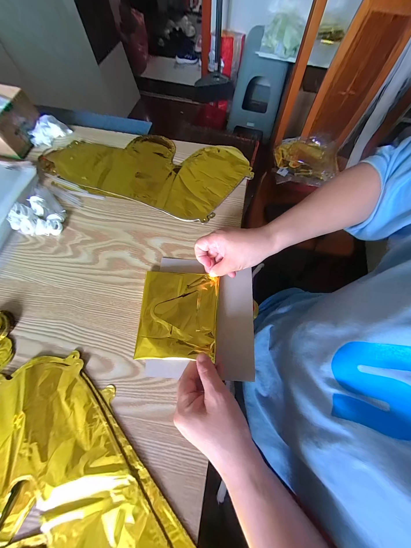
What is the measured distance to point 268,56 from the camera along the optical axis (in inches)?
45.24

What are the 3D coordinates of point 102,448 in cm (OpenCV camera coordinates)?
(-13.4, 22.7, 24.0)

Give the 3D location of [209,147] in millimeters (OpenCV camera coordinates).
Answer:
(9, -298, 436)

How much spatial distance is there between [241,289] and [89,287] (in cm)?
26.6

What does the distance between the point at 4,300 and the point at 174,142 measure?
1.549 feet

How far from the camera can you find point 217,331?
0.952 feet

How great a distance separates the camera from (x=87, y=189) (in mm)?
392

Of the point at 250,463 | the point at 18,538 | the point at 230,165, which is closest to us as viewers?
the point at 250,463

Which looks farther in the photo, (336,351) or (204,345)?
(204,345)

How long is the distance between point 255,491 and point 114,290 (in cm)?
30.8

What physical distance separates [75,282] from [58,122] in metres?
0.420

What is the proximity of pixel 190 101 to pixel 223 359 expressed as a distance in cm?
225.1

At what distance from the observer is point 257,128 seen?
156.2 cm

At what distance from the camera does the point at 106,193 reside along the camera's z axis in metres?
0.391

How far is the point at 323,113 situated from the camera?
736 millimetres

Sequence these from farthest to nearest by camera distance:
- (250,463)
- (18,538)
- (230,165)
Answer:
1. (230,165)
2. (18,538)
3. (250,463)

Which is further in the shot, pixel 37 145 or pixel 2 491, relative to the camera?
pixel 37 145

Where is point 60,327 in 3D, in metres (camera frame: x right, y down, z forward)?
(-0.237, 0.087, 0.301)

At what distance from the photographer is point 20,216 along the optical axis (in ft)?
1.148

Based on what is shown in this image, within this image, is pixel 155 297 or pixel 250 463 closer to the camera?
pixel 250 463

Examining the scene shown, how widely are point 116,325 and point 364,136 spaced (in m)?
1.136

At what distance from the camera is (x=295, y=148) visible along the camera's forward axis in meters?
0.792

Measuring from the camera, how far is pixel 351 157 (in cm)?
81.7
